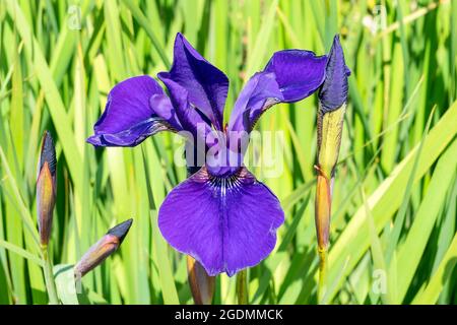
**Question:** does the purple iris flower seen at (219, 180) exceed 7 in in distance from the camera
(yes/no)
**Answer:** Yes

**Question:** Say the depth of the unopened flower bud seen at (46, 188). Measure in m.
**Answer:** 0.453 m

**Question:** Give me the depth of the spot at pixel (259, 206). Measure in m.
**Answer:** 0.440 m

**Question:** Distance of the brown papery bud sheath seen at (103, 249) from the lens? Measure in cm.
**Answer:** 46.0 cm

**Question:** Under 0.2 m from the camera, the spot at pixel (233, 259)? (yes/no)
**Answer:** No

